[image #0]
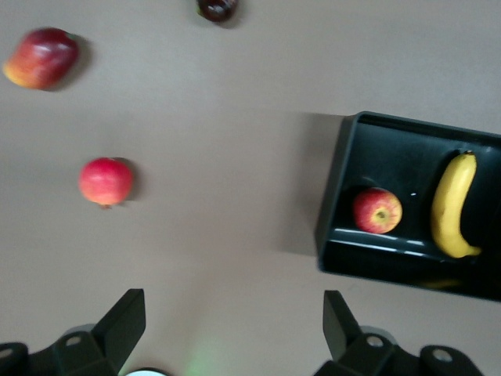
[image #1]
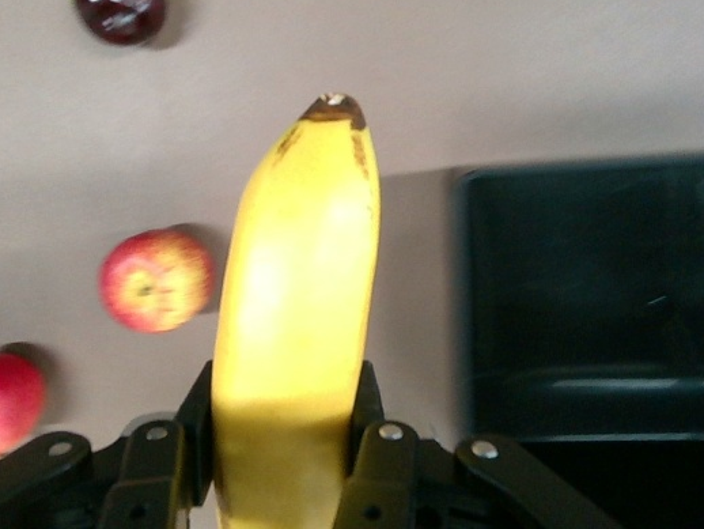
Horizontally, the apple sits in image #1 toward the left.
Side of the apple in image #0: right.
